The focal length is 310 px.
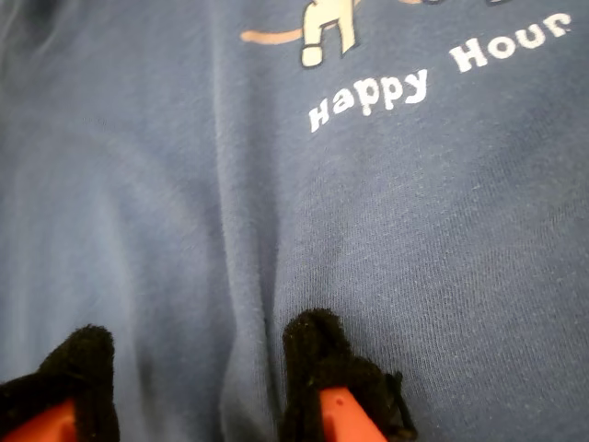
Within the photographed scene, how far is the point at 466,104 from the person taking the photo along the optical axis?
113 millimetres

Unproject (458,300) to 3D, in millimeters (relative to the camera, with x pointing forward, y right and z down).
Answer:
(104, 63, 26)

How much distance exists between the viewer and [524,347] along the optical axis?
0.318 feet

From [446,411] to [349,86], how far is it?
12.5 centimetres

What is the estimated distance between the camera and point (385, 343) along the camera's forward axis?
109 millimetres

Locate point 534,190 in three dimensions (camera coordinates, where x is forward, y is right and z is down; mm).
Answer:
(103, 87, -10)

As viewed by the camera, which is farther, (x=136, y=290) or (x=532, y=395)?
(x=136, y=290)

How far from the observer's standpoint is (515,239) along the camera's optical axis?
0.102 meters

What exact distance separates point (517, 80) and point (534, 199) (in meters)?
0.042

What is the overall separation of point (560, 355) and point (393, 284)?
0.051 metres

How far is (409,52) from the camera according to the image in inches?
4.87

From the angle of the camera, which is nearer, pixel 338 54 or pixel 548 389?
pixel 548 389

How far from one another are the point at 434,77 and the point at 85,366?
14.8cm

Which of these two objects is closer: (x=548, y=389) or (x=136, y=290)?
(x=548, y=389)

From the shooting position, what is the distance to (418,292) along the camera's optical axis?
0.353 feet

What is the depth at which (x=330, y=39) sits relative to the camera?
5.35 inches

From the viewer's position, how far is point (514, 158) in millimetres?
106

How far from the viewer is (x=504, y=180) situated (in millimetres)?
105

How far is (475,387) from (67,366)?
0.120 meters

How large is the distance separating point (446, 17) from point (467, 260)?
3.56 inches

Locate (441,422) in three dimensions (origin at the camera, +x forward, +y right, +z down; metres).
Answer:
(0.102, 0.056, 0.066)
